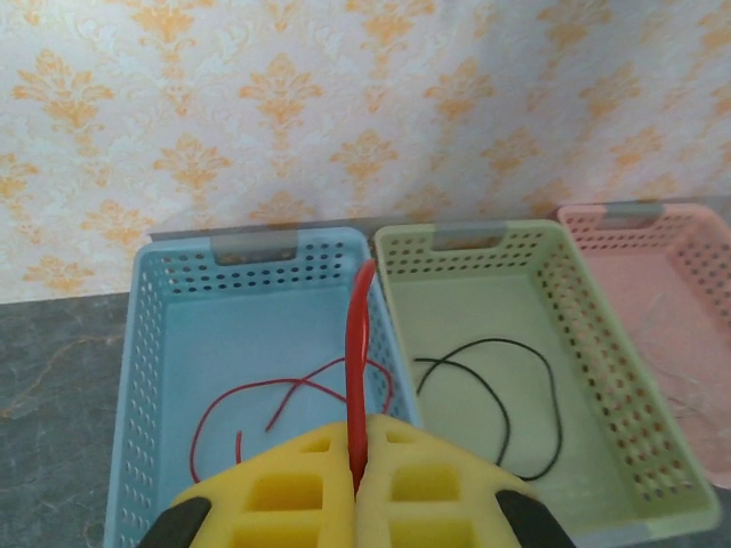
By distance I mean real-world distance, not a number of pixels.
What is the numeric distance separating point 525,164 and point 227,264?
1.014ft

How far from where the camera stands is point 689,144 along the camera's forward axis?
0.467m

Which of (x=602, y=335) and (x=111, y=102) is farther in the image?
(x=602, y=335)

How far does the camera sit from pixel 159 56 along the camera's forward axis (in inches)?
11.41

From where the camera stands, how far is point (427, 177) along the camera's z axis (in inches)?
16.87

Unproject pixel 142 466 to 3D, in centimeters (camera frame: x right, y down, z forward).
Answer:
(-16.0, 14.1, 32.8)

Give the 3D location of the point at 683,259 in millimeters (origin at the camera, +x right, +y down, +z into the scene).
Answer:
(410, -19, 564)

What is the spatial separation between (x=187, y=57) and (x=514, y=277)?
40.8 cm

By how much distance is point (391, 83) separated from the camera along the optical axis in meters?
0.341

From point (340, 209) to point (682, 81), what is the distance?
1.074 ft

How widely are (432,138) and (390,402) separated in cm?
23.1

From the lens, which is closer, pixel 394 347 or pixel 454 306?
pixel 394 347

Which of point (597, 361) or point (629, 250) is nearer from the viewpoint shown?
point (597, 361)

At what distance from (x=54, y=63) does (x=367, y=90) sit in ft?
0.680

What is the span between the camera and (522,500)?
0.198 ft

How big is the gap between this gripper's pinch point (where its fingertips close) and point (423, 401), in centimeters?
35.0

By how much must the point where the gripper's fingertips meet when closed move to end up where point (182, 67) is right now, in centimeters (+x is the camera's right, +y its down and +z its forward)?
(-12.0, -17.4, 20.5)

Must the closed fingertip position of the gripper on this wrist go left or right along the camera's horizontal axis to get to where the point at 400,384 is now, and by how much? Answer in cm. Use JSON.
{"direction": "right", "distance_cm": 3.0}

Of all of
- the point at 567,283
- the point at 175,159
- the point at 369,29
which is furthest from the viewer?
the point at 567,283

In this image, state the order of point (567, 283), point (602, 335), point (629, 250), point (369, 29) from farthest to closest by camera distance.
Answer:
point (629, 250) → point (567, 283) → point (602, 335) → point (369, 29)

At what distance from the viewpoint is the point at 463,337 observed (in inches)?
18.73

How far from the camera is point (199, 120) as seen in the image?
0.332m

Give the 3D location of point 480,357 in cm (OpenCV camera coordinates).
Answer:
(12.4, 8.5, 46.3)

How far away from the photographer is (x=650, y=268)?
57.1 centimetres

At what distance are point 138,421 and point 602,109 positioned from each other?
471 mm

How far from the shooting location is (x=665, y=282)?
0.561 m

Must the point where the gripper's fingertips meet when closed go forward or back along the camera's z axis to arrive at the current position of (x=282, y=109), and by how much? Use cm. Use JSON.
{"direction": "forward", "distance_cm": 24.6}
